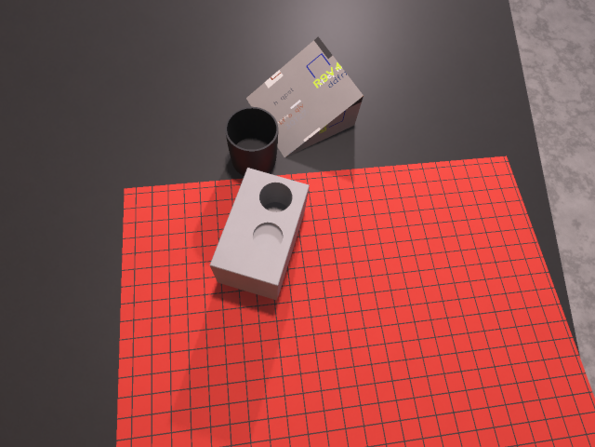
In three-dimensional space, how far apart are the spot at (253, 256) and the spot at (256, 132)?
15.0 cm.
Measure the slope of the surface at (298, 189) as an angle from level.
0 deg.
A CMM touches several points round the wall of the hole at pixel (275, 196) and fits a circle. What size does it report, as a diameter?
2.8 cm.
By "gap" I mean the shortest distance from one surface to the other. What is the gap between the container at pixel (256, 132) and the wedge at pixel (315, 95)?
0.6 cm.
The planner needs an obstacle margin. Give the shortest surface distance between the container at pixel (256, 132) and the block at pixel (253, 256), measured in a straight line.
1.7 cm.
